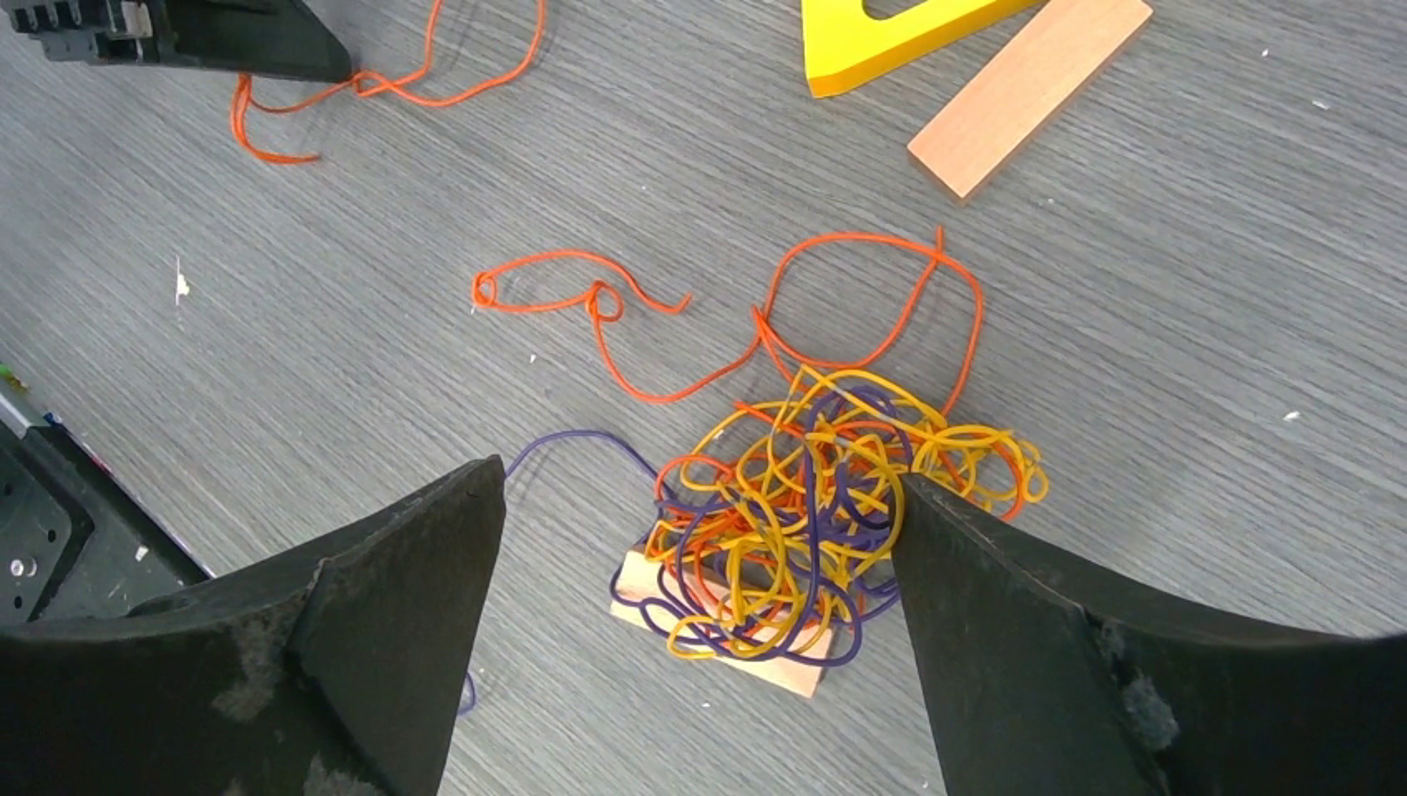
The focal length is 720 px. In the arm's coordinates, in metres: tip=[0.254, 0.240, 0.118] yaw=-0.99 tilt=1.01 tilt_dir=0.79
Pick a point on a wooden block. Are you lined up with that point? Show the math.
Wooden block: at (1077, 33)
Going straight down, the gripper lands at: (784, 476)
Offset right in the picture ≈ 0.092 m
Offset up in the picture ≈ 0.135 m
Picture right, in the arm's axes = (cos(yaw), sin(yaw)) = (cos(-0.99), sin(-0.99)) = (0.549, -0.836)
Picture up, in the arm's axes = (-sin(yaw), cos(yaw)) = (0.836, 0.549)
Move = offset right × picture right + offset up × picture up = 0.092 × (0.549, -0.836) + 0.135 × (0.836, 0.549) = (0.163, -0.003) m
New position = tip + move = (0.254, 0.240) + (0.163, -0.003) = (0.417, 0.237) m
Distance to move = √(0.163² + (-0.003)²) = 0.163 m
Lined up (within 0.02 m)? 0.163 ≥ 0.02, so no
